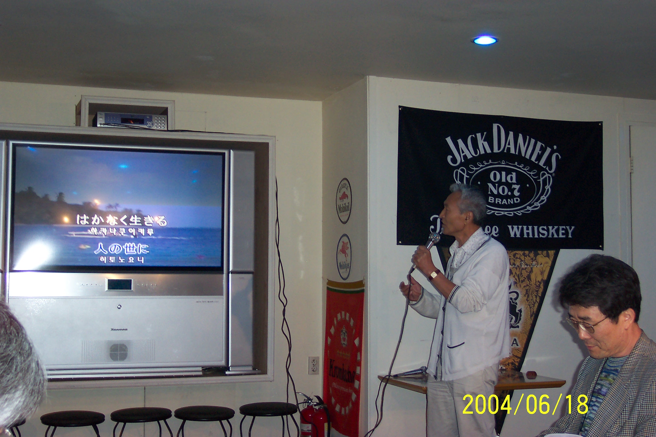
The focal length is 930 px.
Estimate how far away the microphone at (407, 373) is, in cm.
549.8
